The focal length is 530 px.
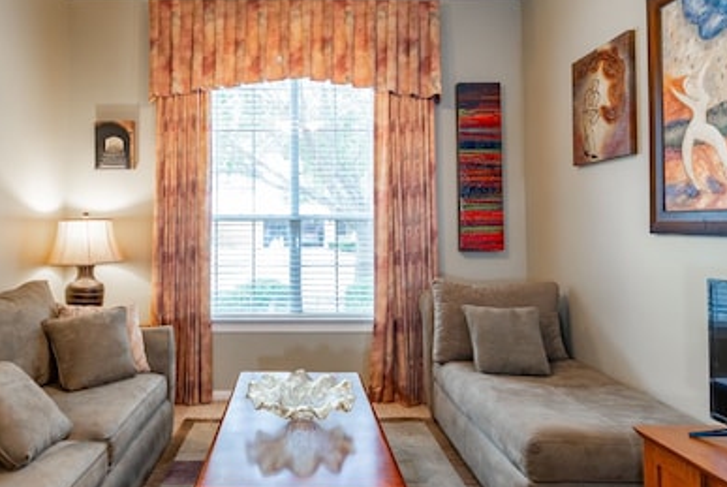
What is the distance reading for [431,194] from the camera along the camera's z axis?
13.3 feet

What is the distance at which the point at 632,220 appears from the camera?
9.97 feet

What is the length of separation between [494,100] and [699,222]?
6.57 ft

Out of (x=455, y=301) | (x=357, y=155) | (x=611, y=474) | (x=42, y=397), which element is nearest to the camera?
(x=42, y=397)

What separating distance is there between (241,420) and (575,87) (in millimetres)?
2803

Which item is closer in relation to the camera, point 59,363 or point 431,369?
point 59,363

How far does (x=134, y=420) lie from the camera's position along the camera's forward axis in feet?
7.23

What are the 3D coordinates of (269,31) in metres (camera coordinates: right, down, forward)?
(-0.71, -1.55, 3.86)

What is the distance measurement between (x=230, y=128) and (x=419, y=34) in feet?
5.09

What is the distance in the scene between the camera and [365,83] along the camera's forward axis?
3.98m

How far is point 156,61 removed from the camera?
147 inches

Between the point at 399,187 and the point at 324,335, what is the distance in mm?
1229

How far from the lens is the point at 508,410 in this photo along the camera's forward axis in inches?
97.1

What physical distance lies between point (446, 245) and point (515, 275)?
0.56 m

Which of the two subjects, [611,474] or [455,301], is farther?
[455,301]

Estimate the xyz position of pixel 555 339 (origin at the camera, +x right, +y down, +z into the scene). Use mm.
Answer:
(1109, 580, 3423)

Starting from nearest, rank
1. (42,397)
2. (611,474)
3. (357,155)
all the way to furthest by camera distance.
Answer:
1. (42,397)
2. (611,474)
3. (357,155)

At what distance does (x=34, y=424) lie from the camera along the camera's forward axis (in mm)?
1656

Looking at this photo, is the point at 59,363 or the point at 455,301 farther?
the point at 455,301

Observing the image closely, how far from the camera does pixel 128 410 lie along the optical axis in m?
2.19

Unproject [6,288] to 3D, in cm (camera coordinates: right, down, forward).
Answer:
(-213, 27, 284)

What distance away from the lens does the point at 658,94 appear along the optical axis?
279 cm

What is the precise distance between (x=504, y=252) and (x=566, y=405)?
1.83 m
